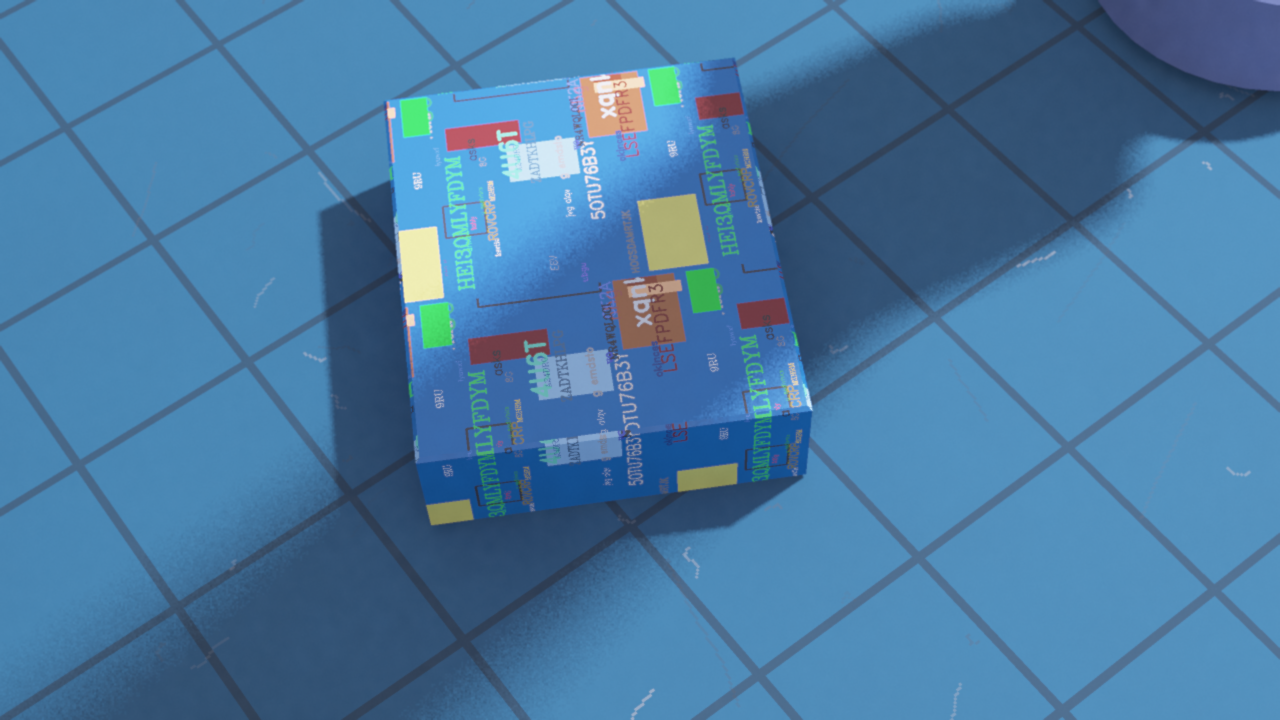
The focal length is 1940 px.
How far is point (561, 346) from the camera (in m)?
0.373
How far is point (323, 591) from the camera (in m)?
0.375
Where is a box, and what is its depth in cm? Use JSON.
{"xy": [591, 293], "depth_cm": 37.9}
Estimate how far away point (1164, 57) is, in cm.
43.5
